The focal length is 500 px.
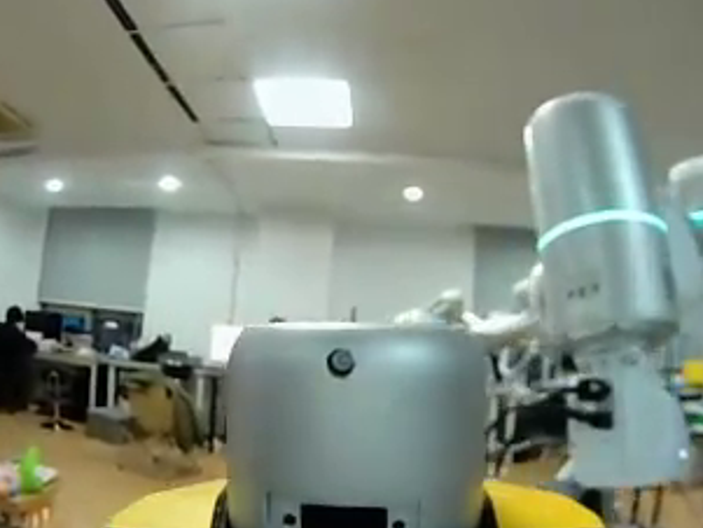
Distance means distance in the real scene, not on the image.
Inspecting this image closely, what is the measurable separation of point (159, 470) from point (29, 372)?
2275 millimetres

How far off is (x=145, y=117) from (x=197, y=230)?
1.777 metres

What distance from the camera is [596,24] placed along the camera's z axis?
6.795 feet

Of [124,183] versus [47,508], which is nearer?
[47,508]

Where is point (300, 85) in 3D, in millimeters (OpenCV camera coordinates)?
(-324, -1117, 2945)

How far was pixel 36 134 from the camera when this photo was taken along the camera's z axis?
3.501m

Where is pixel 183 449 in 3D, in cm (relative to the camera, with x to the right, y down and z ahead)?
(-121.4, 132.6, 323.6)

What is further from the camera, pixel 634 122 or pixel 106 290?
pixel 106 290

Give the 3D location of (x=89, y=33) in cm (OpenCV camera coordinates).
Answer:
(-147.8, -130.1, 229.3)

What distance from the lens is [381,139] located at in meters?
3.672

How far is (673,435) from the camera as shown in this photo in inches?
9.67

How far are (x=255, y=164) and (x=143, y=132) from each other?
1001mm

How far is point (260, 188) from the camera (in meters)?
4.582

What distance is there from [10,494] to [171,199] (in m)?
3.637

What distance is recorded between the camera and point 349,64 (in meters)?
2.726

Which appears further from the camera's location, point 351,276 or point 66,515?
point 351,276

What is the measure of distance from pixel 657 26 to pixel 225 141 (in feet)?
10.432

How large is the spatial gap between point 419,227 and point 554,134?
461.9 cm

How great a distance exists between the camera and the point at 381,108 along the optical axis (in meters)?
3.245

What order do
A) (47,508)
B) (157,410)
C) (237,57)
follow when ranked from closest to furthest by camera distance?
(47,508) → (237,57) → (157,410)

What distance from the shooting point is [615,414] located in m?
0.254

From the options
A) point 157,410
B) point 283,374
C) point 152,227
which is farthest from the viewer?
point 152,227

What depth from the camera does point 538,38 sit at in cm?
229.7
